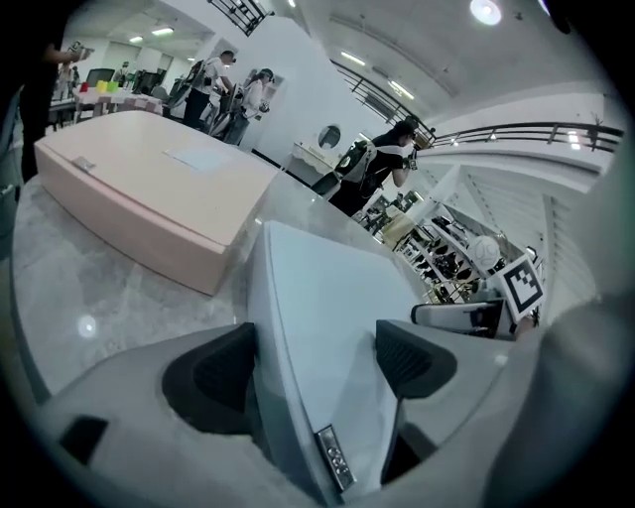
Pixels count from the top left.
In this image, the depth of the spot at (274, 136) is roughly 9.4 feet.
Between the spot at (281, 140) and the spot at (438, 248), the more distant from the lens is the spot at (281, 140).
Straight-line distance, the spot at (362, 163) to the spot at (438, 248): 7.7 feet.
